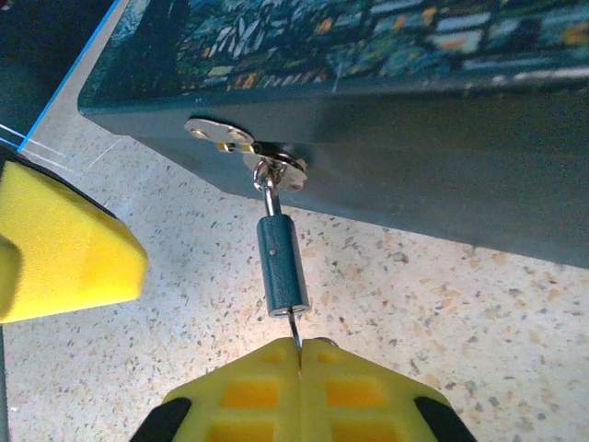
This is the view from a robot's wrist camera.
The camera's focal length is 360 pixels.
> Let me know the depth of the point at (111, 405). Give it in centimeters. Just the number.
17.7
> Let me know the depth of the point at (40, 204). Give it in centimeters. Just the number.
11.7
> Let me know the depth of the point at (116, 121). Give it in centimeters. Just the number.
11.6
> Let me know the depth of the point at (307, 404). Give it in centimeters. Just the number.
6.2
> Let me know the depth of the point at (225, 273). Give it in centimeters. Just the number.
16.4
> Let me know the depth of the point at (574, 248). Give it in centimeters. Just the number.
8.1
